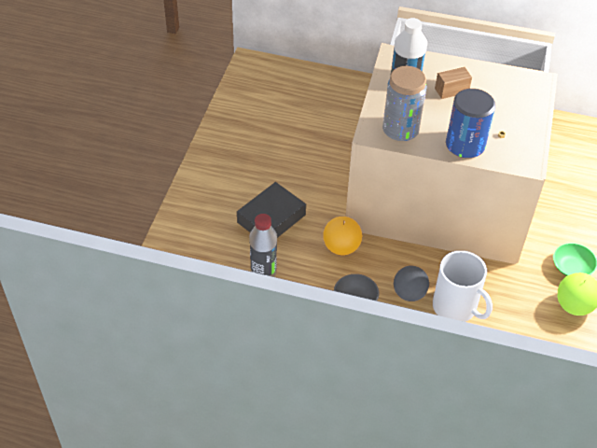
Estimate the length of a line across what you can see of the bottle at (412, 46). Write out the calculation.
Physical size ≈ 5.7 cm
Opposite edges: (395, 44), (425, 48)
Apparent size = √((425 − 395)² + (48 − 44)²) = 30 px
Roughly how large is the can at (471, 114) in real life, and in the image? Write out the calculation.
Physical size ≈ 12.5 cm
Opposite edges: (461, 157), (478, 89)
Apparent size = √((478 − 461)² + (157 − 89)²) = 70 px
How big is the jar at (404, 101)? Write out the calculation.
Physical size ≈ 13.8 cm
Opposite edges: (400, 140), (409, 66)
Apparent size = √((409 − 400)² + (140 − 66)²) = 75 px
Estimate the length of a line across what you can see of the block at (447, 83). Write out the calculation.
Physical size ≈ 7.2 cm
Opposite edges: (434, 87), (471, 78)
Apparent size = √((471 − 434)² + (87 − 78)²) = 38 px
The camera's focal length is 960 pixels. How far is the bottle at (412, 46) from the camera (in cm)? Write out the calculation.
Depth = focal length × physical size / apparent size = 960 × 5.7 / 30 = 182.4 cm
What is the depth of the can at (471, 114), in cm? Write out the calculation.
Depth = focal length × physical size / apparent size = 960 × 12.5 / 70 = 171.4 cm
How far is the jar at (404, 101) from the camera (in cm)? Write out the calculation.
Depth = focal length × physical size / apparent size = 960 × 13.8 / 75 = 176.6 cm
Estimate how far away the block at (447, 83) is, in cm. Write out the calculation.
Depth = focal length × physical size / apparent size = 960 × 7.2 / 38 = 181.9 cm
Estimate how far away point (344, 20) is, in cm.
216.8
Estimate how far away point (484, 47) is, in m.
2.038
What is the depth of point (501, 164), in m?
1.736
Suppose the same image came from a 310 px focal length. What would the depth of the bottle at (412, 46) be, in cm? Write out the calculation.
Depth = focal length × physical size / apparent size = 310 × 5.7 / 30 = 58.9 cm
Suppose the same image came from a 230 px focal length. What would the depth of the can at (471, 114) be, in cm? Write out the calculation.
Depth = focal length × physical size / apparent size = 230 × 12.5 / 70 = 41.1 cm
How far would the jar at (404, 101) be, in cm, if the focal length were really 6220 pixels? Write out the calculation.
Depth = focal length × physical size / apparent size = 6220 × 13.8 / 75 = 1144.5 cm
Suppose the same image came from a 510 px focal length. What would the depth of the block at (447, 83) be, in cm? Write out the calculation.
Depth = focal length × physical size / apparent size = 510 × 7.2 / 38 = 96.6 cm
